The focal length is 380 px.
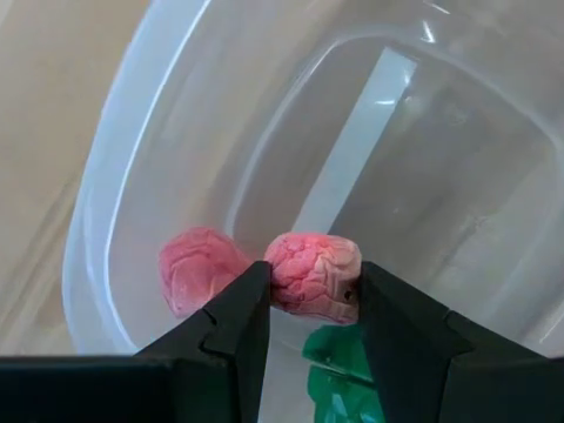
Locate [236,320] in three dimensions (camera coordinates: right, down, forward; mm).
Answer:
(-8, 20, 70)

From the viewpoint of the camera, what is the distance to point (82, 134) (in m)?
0.134

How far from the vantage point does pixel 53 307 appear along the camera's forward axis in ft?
0.488

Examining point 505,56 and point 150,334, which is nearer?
point 505,56

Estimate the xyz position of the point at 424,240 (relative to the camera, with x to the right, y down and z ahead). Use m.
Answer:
(0.051, 0.010, 0.136)

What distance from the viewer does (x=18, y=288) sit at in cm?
14.8

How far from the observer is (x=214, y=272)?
0.383 ft

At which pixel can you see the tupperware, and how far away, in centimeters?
[142, 141], 13.4 centimeters

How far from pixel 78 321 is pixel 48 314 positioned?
0.47 inches

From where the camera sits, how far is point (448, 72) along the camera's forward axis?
12.4 centimetres

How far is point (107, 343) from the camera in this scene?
0.151 meters

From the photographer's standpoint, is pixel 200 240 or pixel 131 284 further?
pixel 131 284

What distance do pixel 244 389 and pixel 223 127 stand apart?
0.290ft

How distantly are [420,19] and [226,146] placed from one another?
75mm

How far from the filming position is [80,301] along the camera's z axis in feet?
0.485

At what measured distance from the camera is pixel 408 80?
125 millimetres
